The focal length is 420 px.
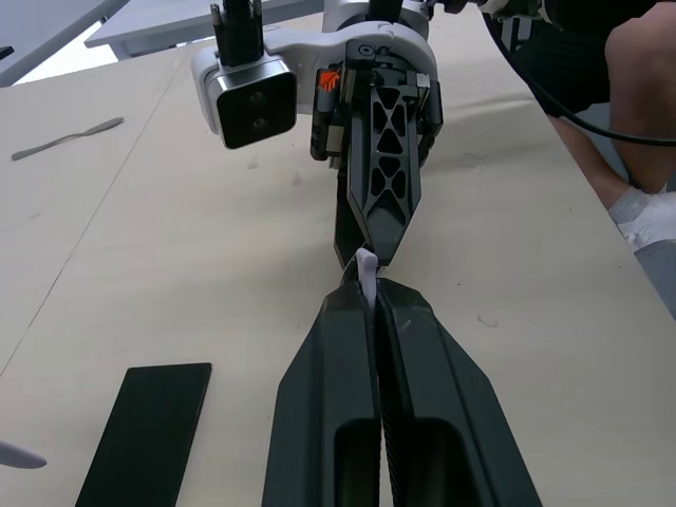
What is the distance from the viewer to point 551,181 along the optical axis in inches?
11.12

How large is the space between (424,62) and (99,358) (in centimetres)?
26.5

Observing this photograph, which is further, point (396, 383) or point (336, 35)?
point (336, 35)

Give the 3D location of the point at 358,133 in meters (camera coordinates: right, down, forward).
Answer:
(0.009, -0.049, 0.171)

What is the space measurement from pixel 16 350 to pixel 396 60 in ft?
1.05

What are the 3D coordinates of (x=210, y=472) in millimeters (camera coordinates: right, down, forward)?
(-63, 110, 205)

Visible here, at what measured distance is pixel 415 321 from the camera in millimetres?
74

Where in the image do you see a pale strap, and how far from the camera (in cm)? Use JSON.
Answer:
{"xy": [364, 267], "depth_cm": 9.4}

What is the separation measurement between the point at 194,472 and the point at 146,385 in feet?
0.21

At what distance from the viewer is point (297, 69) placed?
0.645 feet

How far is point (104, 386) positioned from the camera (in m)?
0.26

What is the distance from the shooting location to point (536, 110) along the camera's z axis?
34.1 cm

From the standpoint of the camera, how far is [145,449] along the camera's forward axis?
218 mm

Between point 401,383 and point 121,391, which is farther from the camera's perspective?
point 121,391

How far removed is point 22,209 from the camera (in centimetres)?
43.2

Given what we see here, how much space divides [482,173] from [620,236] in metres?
0.10

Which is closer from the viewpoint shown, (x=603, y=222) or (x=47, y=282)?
(x=603, y=222)

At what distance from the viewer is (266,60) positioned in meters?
0.18
